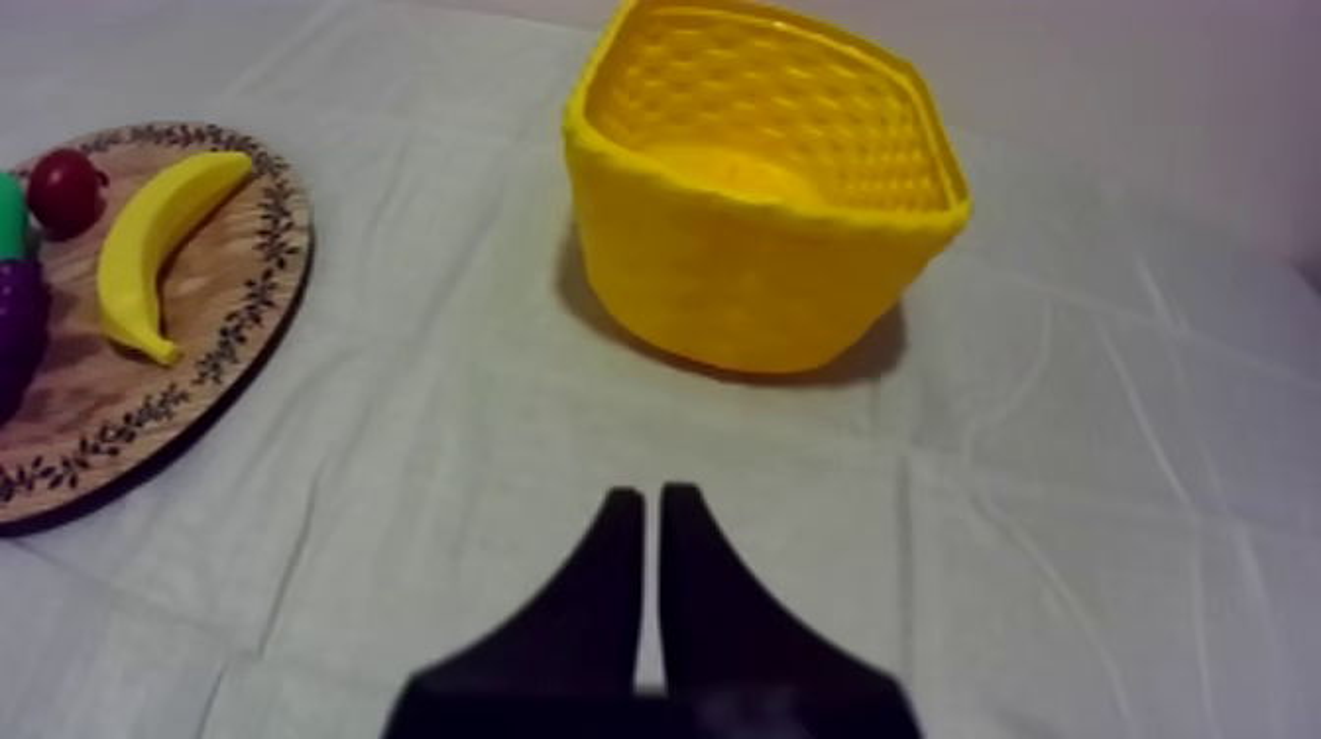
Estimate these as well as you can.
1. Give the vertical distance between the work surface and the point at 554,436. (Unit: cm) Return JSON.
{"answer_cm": 0.0}
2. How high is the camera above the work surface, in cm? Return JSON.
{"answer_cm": 26.2}
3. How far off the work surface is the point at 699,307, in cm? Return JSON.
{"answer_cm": 4.5}
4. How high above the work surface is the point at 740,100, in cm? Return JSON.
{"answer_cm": 4.2}
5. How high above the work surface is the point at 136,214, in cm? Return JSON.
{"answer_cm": 3.6}
